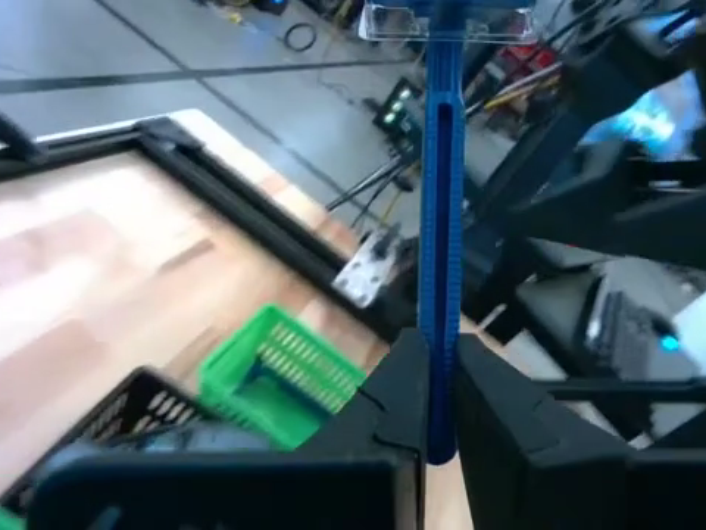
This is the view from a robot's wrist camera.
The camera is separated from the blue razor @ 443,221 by 3.9 inches.
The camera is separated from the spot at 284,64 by 136.8 inches.
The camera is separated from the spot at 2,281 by 14.8 inches.
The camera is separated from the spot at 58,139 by 19.6 inches.
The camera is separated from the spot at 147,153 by 22.7 inches.
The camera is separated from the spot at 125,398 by 12.2 inches.
